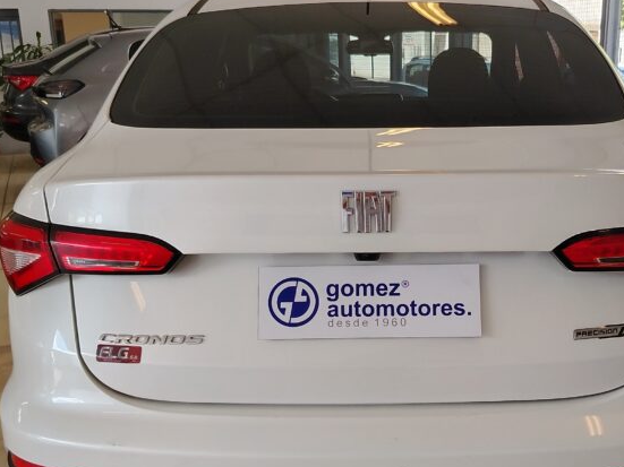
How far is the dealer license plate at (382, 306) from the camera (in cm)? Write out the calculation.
Edge pixels: (258, 303), (481, 300)
Actual size ≈ 40.2 cm
Size in pixels = √((481 - 258)² + (303 - 300)²) = 223 px
Focal length ≈ 800 px
Distance from the camera = focal length · actual size / size in pixels = 800 · 40.2 / 223 = 144.2 cm
